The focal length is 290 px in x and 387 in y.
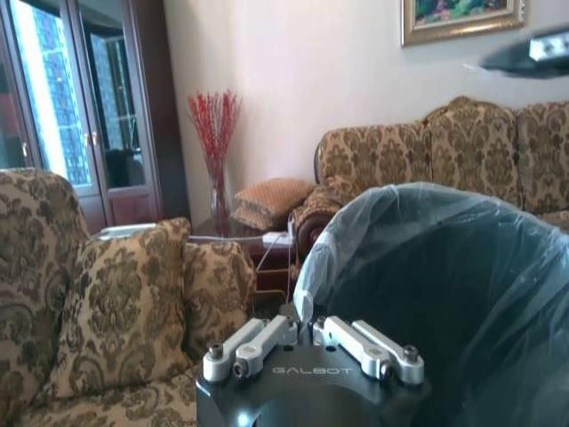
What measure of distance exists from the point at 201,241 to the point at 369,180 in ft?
3.80

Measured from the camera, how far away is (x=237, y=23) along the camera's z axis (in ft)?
7.49

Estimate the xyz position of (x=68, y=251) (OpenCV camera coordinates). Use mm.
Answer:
(-806, 101, 1056)

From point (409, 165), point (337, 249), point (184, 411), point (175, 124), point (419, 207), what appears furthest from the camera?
point (175, 124)

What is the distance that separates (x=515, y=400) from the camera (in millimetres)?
228

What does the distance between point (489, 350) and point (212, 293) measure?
2.887 ft

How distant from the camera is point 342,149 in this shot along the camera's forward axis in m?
2.02

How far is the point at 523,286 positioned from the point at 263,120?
2.26m

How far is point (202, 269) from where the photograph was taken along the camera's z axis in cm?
103.6

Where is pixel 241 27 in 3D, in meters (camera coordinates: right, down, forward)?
(-0.362, -1.117, 2.285)

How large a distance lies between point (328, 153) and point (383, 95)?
61.2 centimetres

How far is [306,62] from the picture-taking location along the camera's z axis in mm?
2264

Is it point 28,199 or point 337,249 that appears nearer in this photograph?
point 337,249

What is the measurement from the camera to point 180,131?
2.47 metres

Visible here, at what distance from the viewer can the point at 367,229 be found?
0.802ft

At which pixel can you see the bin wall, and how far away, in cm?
(444,294), 26.0 cm

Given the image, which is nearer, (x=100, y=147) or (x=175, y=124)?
(x=100, y=147)

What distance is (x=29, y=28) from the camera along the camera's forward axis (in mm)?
2107
